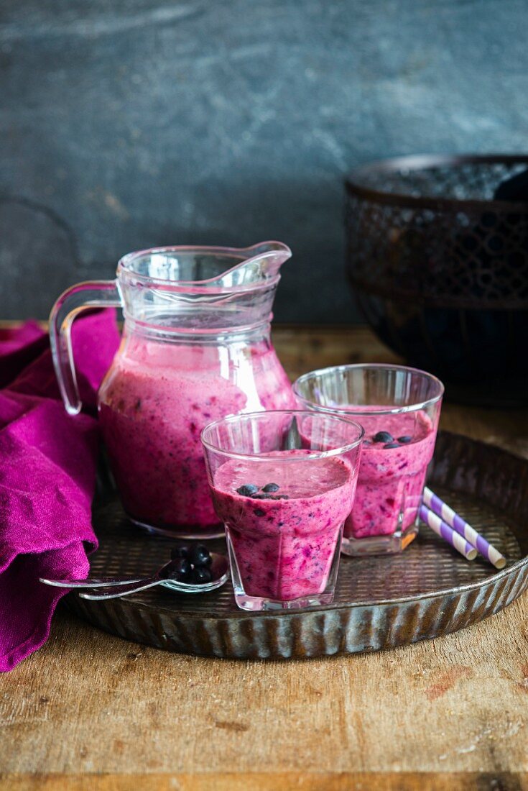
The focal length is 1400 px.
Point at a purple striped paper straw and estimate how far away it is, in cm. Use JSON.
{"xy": [463, 528], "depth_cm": 76.2}
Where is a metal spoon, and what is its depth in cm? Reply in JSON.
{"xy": [146, 582], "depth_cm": 69.6}
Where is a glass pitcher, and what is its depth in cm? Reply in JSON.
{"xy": [178, 370], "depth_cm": 75.5}
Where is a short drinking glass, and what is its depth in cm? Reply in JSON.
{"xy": [282, 501], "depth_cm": 67.3}
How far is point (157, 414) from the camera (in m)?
0.75
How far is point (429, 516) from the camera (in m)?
0.78
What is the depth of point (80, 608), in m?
0.71
